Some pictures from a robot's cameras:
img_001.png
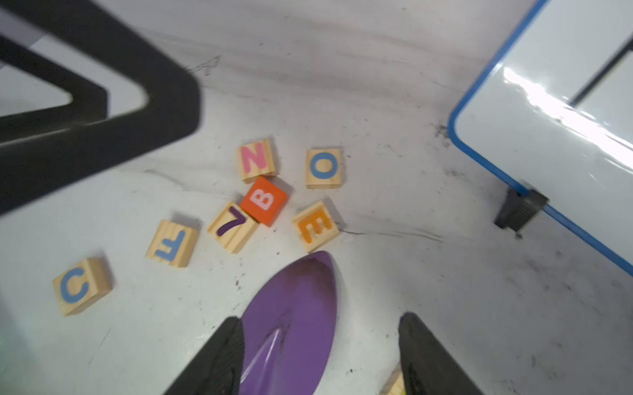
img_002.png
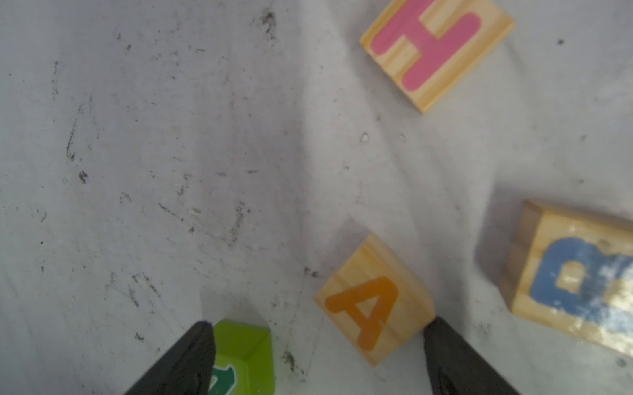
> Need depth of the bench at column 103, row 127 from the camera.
152 millimeters
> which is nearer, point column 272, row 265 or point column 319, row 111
point column 319, row 111
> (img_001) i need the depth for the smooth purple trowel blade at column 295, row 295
203 millimeters
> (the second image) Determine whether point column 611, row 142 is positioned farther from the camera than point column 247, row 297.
nope
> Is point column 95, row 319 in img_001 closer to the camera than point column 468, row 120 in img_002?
nope
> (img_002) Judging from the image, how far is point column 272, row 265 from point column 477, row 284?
80 millimeters
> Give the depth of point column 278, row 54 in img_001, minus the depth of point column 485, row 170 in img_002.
193 millimeters
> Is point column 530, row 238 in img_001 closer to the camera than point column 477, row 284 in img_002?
nope
